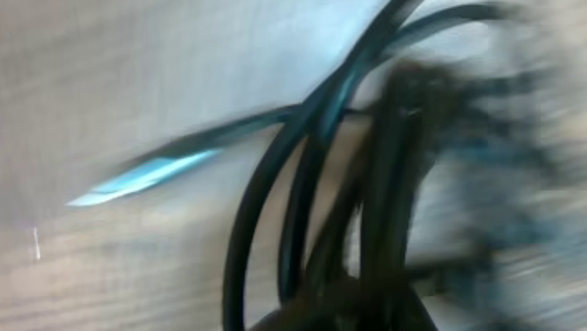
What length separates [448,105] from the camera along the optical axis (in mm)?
201

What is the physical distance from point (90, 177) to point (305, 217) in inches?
3.10

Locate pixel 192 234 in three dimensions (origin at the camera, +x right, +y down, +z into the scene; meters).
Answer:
(-0.036, 0.025, 0.208)

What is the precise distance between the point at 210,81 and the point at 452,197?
0.101m

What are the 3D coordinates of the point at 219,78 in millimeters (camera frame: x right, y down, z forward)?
(-27, -33, 207)

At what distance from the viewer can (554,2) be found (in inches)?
7.89

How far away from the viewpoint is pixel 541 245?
20.2 cm

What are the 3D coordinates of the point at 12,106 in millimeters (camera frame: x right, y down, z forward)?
(-100, -22, 210)

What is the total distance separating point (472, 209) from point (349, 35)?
0.270 feet

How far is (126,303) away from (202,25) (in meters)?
0.105

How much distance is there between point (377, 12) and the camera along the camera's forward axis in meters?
0.204

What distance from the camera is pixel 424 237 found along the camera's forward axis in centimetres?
20.3

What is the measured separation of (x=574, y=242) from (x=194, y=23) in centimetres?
17.1

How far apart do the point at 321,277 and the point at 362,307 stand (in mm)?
120

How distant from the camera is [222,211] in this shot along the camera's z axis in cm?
20.7

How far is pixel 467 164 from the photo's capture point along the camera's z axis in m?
0.201

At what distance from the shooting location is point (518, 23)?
0.660ft

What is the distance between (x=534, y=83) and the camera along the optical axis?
0.201 m
